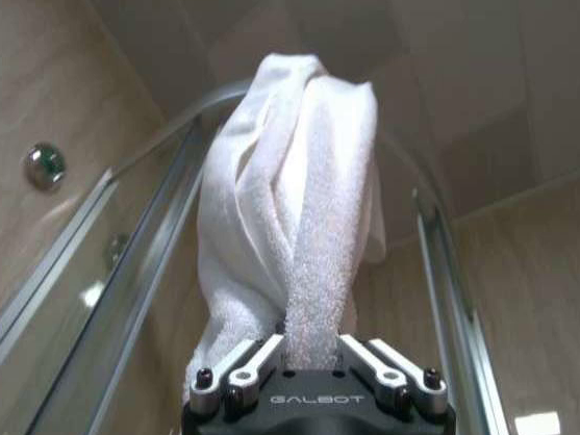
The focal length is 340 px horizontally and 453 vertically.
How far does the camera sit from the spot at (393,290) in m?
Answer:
1.3 m
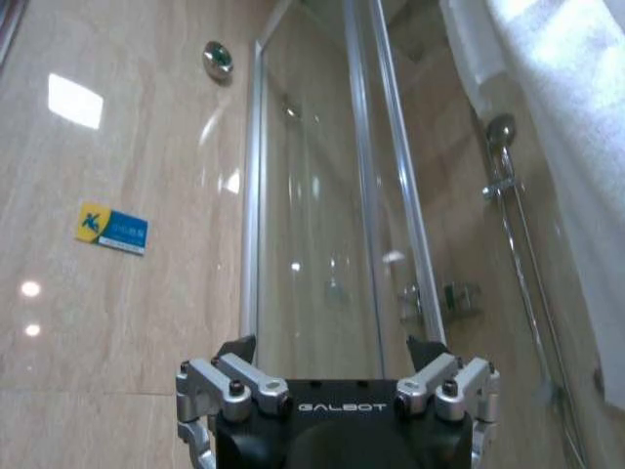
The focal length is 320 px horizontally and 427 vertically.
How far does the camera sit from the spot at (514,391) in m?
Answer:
1.0 m
